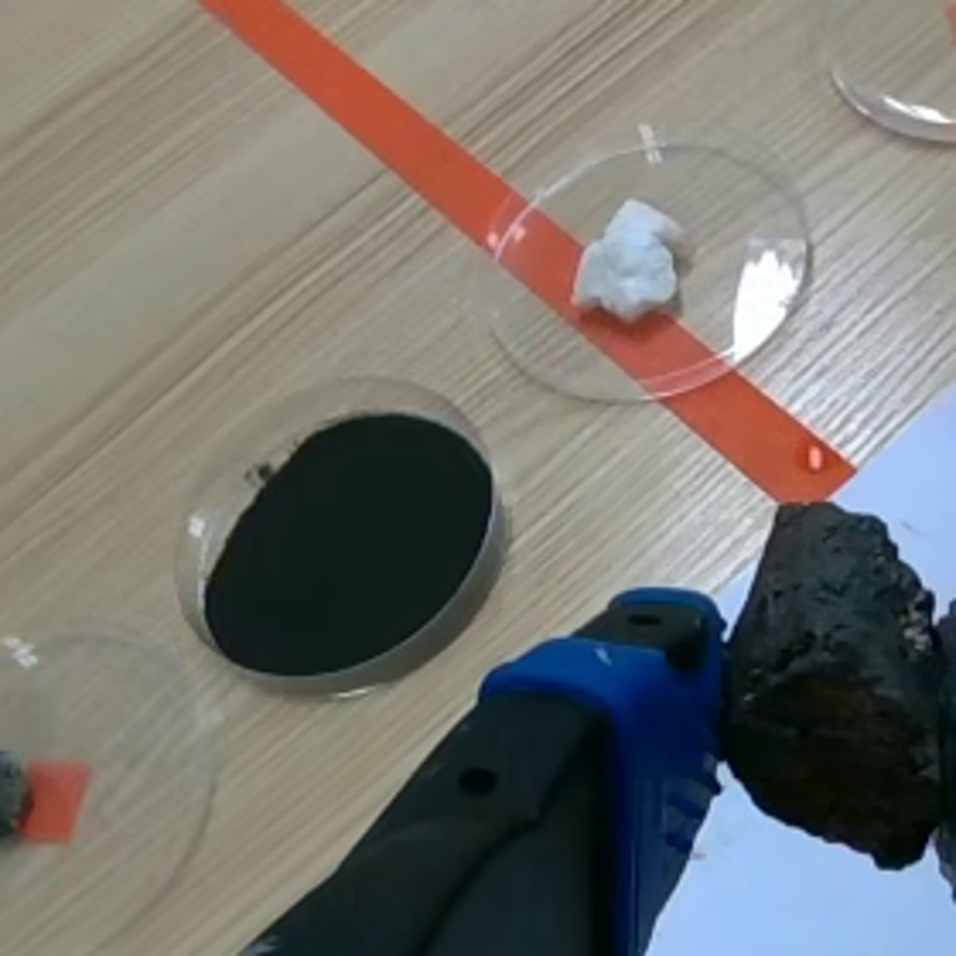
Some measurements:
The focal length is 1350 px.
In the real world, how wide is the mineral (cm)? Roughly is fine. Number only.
2
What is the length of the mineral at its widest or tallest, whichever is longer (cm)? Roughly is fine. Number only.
4
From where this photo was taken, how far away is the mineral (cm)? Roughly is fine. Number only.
14
